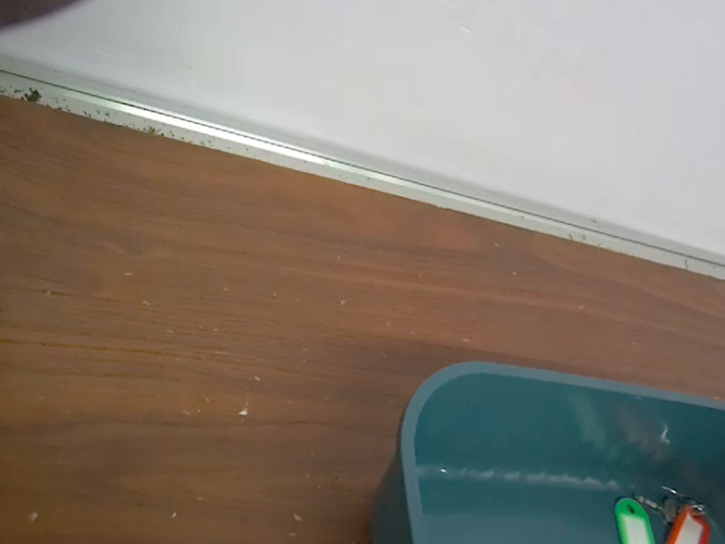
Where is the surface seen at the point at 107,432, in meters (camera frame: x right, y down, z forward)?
(-0.105, 0.063, 0.257)

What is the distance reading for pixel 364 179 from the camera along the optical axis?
0.439m

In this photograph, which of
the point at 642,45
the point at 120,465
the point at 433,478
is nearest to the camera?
the point at 120,465

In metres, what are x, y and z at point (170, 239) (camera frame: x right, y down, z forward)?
(-0.099, -0.012, 0.341)

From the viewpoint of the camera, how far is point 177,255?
1.099 ft

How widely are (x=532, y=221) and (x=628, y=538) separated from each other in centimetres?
24.6

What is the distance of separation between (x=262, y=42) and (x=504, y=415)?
0.252m

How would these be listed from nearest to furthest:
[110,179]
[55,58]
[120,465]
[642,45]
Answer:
[120,465] → [110,179] → [55,58] → [642,45]

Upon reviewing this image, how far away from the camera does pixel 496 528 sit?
0.286m

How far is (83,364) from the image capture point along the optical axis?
27.5 centimetres

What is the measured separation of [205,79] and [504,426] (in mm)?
268

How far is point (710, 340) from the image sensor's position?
48.4cm

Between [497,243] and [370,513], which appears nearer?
[370,513]

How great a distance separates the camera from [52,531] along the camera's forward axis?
0.224m

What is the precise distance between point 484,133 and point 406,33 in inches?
3.70

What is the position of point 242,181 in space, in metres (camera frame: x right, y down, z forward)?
(-0.069, -0.045, 0.391)

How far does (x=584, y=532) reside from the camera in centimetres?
30.4

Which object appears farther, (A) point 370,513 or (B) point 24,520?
(A) point 370,513

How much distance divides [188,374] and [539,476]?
0.186 metres

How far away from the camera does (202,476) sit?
0.846ft

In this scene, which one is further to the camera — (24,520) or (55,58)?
(55,58)

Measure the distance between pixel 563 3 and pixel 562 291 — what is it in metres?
0.168

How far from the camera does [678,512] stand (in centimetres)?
33.2
